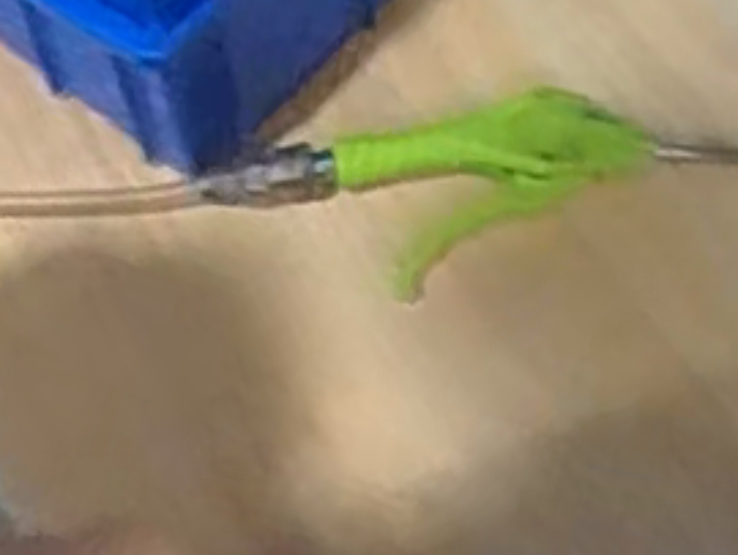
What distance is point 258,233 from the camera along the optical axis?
2.056ft

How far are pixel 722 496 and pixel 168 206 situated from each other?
25.1 centimetres

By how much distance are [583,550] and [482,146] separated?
0.167m

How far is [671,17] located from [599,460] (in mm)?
209

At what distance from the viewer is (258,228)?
628 millimetres

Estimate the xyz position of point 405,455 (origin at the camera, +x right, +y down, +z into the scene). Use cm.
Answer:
(1.4, 6.7, 57.8)

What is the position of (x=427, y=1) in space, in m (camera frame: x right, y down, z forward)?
(0.025, -0.120, 0.680)

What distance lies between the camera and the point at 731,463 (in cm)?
57.7

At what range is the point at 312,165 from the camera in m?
0.623

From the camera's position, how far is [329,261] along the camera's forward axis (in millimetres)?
619

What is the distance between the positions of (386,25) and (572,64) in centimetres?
8.1

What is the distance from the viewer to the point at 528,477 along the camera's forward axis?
1.883 feet

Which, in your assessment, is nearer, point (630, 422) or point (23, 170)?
point (630, 422)

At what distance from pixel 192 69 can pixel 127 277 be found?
9.1 centimetres

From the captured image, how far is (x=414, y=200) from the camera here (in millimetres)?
624

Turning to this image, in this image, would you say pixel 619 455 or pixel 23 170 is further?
pixel 23 170

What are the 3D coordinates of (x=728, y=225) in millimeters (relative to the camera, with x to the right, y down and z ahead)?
(142, -20, 618)

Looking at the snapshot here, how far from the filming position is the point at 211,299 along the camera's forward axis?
2.027ft

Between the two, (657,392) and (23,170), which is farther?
(23,170)

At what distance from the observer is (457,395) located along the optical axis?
588mm

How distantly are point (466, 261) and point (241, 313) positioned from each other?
0.092 m
